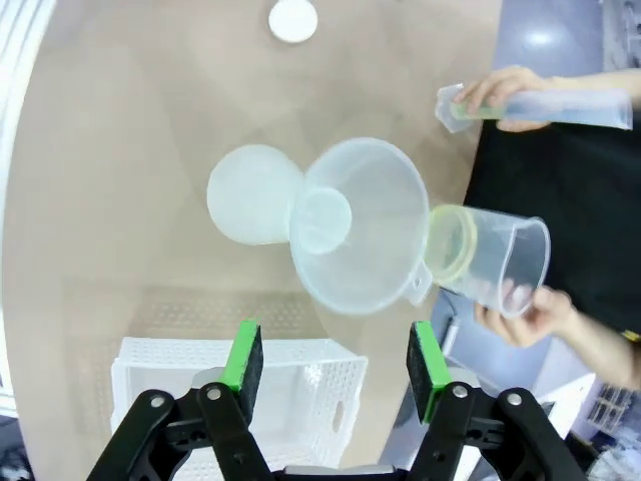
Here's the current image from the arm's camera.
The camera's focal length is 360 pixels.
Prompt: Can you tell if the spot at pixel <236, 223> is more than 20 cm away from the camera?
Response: Yes

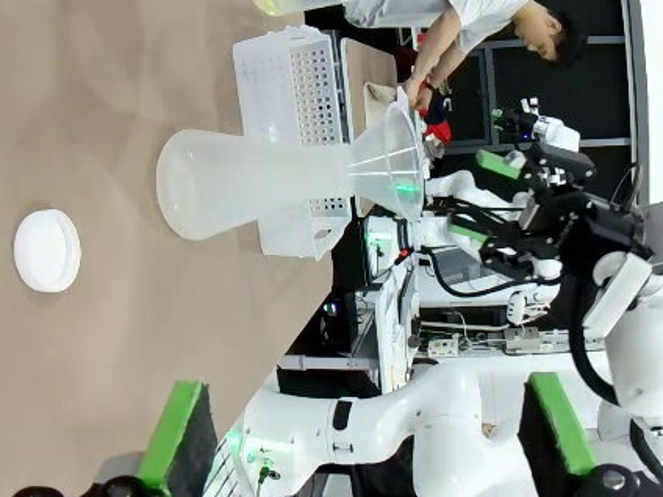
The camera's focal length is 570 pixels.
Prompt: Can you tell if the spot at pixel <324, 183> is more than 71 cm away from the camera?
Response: No

